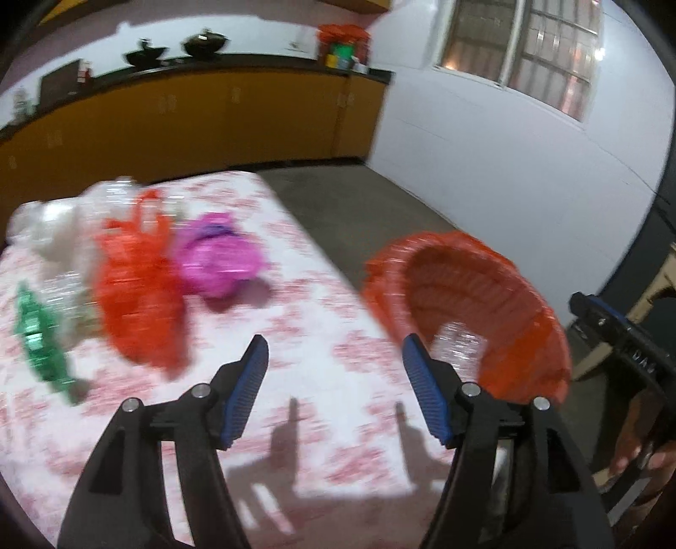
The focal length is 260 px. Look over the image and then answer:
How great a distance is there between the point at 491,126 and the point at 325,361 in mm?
1595

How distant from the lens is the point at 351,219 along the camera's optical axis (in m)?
1.37

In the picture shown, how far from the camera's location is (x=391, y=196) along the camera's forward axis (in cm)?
169.9

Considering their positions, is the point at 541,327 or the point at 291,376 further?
the point at 541,327

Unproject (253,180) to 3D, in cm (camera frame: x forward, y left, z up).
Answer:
(39.5, 13.9, 16.0)

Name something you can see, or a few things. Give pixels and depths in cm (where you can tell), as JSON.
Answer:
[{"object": "orange plastic bag", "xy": [134, 292], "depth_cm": 13.4}, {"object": "floral tablecloth", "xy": [338, 380], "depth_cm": 17.7}, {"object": "magenta bag", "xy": [215, 257], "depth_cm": 19.4}, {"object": "green wrapper", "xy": [37, 337]}, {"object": "white bag", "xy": [51, 232]}]

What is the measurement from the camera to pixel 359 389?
0.571ft

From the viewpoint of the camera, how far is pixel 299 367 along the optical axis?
0.588 ft

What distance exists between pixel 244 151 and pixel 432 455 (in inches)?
68.56

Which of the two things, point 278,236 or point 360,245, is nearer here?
point 278,236

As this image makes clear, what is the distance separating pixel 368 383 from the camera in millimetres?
179

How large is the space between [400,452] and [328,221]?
1.23m

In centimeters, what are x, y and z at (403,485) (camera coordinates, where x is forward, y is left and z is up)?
(12.3, -4.3, -13.5)

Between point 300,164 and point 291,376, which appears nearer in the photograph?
point 291,376

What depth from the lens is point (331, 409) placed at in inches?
6.27

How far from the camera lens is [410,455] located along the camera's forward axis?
140 millimetres

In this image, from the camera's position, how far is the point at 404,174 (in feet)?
5.89

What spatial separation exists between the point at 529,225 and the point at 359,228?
0.96 meters
